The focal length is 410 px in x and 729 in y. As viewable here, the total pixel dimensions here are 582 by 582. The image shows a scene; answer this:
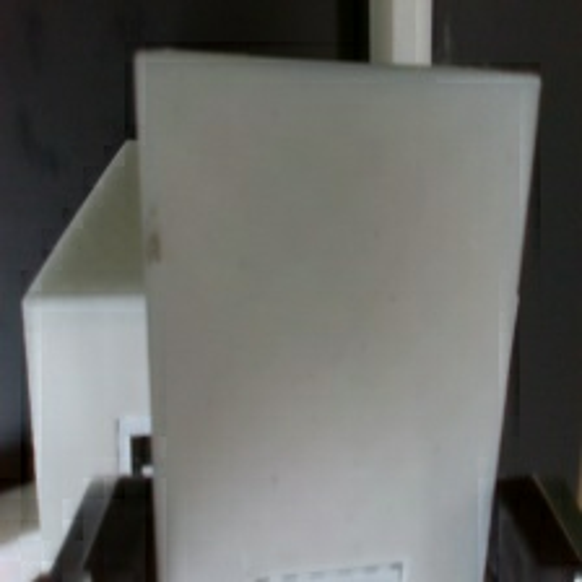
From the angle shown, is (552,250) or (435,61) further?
(552,250)

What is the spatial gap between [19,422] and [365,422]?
0.22 meters

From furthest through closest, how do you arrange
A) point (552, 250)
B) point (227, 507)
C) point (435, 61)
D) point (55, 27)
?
point (552, 250)
point (435, 61)
point (55, 27)
point (227, 507)

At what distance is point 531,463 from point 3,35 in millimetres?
363

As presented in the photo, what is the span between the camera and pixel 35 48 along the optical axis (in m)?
0.20

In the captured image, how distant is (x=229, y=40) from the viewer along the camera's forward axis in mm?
213

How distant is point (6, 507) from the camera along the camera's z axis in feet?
0.73

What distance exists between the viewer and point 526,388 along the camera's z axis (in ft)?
0.97

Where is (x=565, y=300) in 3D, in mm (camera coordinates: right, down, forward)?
(190, 5, 290)

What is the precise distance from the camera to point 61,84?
7.90 inches

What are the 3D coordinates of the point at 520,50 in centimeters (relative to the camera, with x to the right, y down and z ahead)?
(13.6, -8.0, 24.8)

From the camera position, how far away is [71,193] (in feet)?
0.69

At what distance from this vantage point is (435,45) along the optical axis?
23.6 centimetres

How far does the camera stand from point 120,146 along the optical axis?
0.21m

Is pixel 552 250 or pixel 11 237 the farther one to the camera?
pixel 552 250
